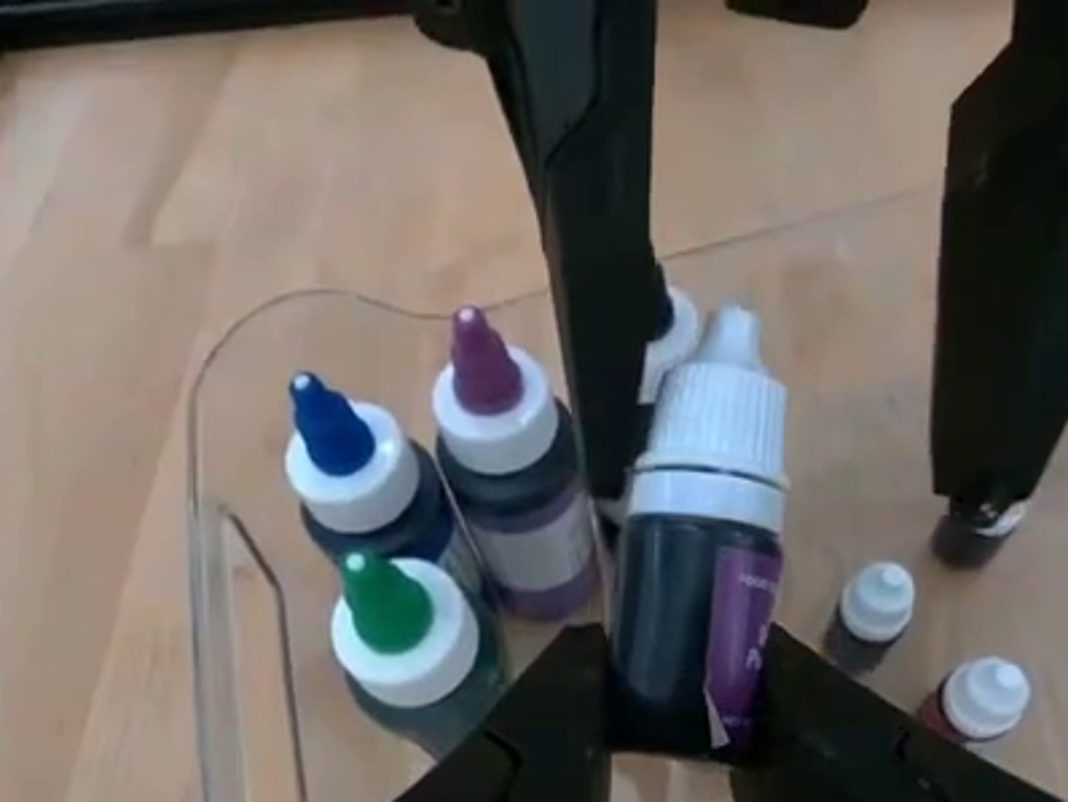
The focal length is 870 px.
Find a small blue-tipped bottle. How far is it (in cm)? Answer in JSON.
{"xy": [363, 473], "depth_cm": 18.5}
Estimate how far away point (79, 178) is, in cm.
40.2
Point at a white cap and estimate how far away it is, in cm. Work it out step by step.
Pixel: (988, 696)
Opposite edges: (986, 658), (986, 738)
Size in pixels = 738 - 658 = 80 px
True size ≈ 1.9 cm
Depth = focal length × true size / size in pixels = 870 × 1.9 / 80 = 20.7 cm
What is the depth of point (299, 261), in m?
0.362
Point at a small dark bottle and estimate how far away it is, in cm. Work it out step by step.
Pixel: (696, 548)
Opposite edges: (683, 755), (720, 312)
Size in pixels = √((720 - 683)² + (755 - 312)²) = 445 px
True size ≈ 5.0 cm
Depth = focal length × true size / size in pixels = 870 × 5.0 / 445 = 9.8 cm
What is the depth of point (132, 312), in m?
0.356
